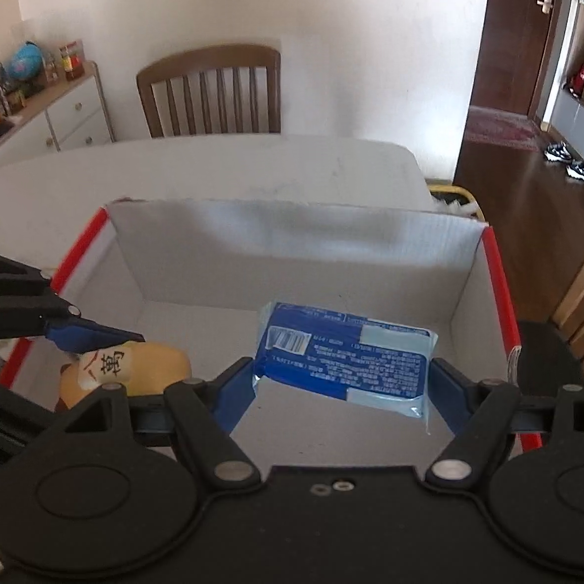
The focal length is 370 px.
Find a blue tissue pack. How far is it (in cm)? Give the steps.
Pixel: (347, 356)
Edge pixels: (258, 341), (427, 374)
Size in the image = sqrt((427 - 258)^2 + (374 - 341)^2) = 172 px
True size: about 6.8 cm
Depth = focal length * true size / size in the image = 370 * 6.8 / 172 = 14.6 cm
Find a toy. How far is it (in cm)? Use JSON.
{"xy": [129, 368], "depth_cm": 14.9}
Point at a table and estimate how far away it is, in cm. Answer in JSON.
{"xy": [286, 170], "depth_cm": 45.8}
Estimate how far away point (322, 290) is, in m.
0.29
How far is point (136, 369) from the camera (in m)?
0.15
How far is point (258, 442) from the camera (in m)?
0.23
